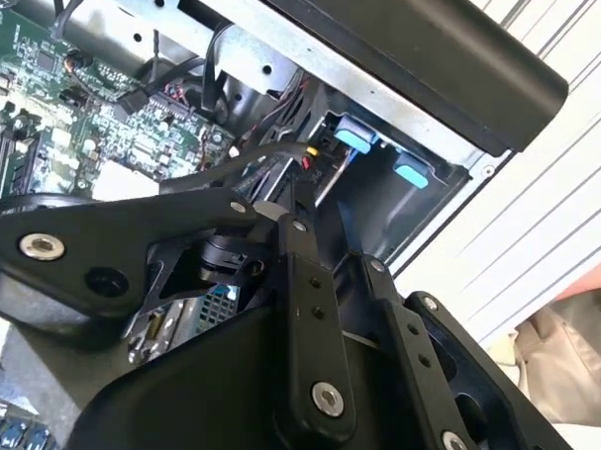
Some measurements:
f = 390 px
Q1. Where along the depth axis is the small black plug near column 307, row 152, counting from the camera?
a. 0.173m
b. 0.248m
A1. a. 0.173m

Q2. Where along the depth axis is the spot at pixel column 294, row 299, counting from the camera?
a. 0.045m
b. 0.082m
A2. b. 0.082m

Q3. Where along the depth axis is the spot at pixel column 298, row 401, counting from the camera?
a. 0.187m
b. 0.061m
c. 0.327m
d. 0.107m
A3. b. 0.061m

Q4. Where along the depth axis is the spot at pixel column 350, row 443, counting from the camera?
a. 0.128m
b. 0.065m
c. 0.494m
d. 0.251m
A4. b. 0.065m

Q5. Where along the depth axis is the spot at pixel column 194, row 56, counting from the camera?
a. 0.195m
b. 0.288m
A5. b. 0.288m

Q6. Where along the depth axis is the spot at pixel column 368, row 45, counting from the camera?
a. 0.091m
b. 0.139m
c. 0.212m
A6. b. 0.139m

